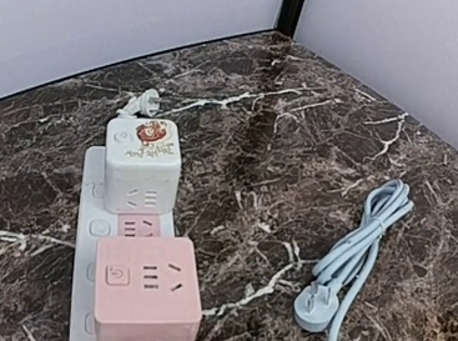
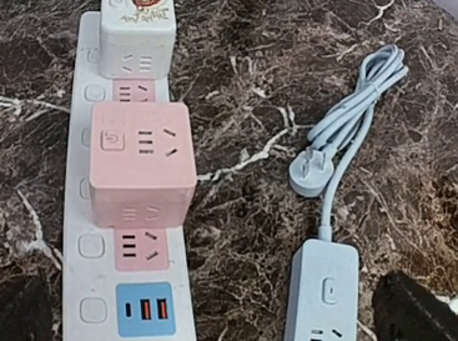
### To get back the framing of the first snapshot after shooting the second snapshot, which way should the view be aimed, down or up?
up

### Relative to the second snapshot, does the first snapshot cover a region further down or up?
up

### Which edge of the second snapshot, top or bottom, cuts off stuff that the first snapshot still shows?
top

